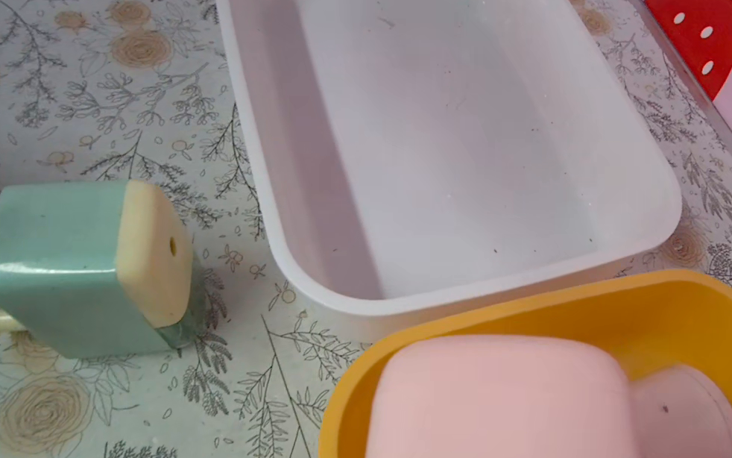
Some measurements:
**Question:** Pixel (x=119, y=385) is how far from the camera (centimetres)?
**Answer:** Approx. 29.8 centimetres.

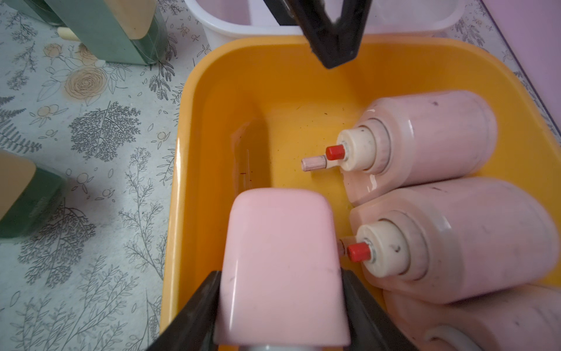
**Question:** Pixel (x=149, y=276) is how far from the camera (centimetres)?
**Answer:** Approx. 15.3 centimetres.

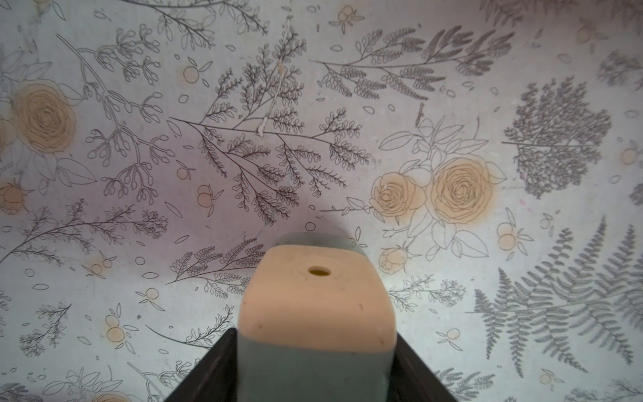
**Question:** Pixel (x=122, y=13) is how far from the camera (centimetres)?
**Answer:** Approx. 12.8 centimetres.

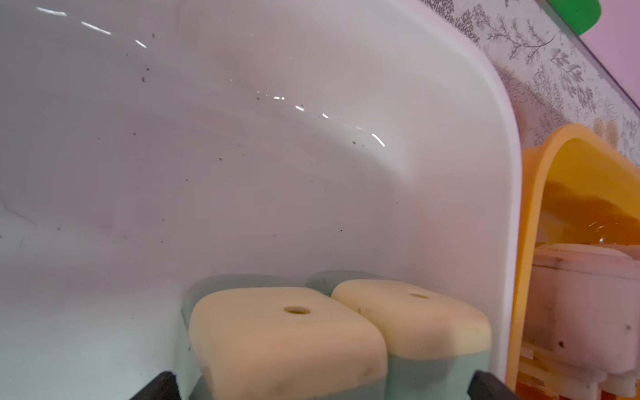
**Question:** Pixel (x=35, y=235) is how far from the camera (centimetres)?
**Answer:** Approx. 11.4 centimetres.

